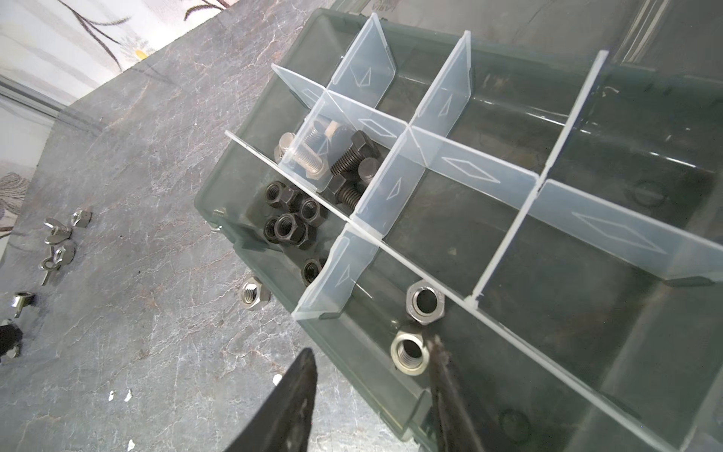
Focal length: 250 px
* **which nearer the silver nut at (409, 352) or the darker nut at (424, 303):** silver nut
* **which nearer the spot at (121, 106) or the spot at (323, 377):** spot at (323, 377)
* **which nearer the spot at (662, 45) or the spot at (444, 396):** spot at (444, 396)
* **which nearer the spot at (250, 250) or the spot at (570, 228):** spot at (570, 228)
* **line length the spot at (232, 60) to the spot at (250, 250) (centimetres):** 30
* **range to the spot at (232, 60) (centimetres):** 35
